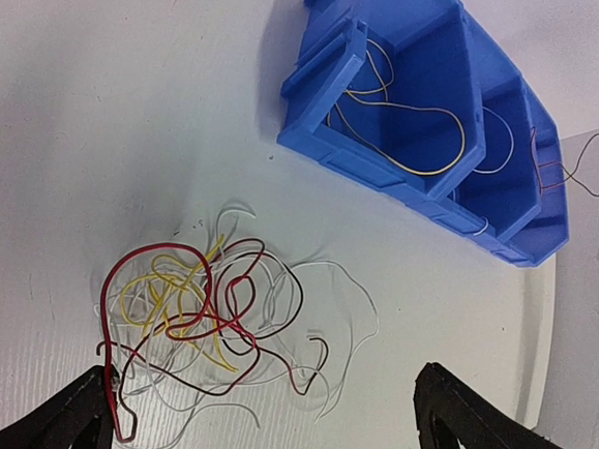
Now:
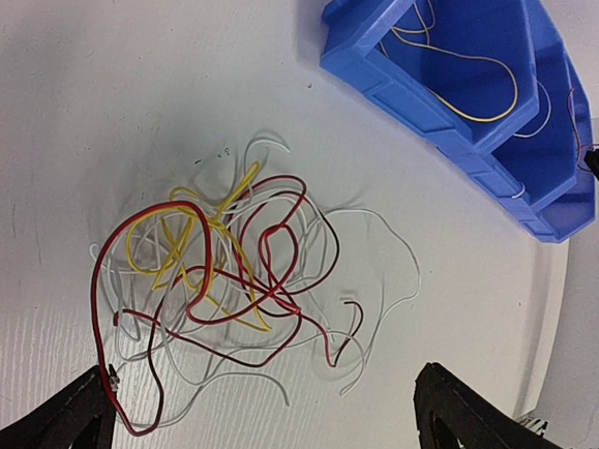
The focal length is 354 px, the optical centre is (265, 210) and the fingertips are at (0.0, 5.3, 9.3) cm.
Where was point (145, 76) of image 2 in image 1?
[129, 163]
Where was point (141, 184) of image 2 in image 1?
[131, 254]
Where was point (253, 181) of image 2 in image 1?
[224, 246]
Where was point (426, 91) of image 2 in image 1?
[375, 153]
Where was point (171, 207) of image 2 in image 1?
[154, 270]
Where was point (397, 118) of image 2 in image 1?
[352, 178]
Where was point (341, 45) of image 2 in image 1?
[293, 124]
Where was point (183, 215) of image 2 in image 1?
[166, 278]
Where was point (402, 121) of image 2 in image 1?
[358, 180]
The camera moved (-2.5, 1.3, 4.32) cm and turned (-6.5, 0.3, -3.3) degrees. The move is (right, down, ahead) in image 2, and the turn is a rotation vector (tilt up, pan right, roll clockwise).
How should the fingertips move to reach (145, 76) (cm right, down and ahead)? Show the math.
In image 1: (129, 163)
Lens distortion: too large to triangulate
Depth by eye: about 18.8 cm
Right of the camera: about -7.0 cm
Down from the camera: about -7.9 cm
From the fingertips = (right, down, depth) - fingertips = (-7.0, -7.9, 18.8) - (0.0, 5.3, 9.3) = (-7.0, -13.2, 9.5) cm
Between the fingers? no
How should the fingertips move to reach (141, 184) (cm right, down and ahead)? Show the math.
In image 1: (131, 254)
Lens distortion: too large to triangulate
Depth by eye: about 18.7 cm
Right of the camera: about -6.9 cm
Down from the camera: about -1.5 cm
From the fingertips = (right, down, depth) - fingertips = (-6.9, -1.5, 18.7) - (0.0, 5.3, 9.3) = (-6.9, -6.8, 9.4) cm
Between the fingers? no
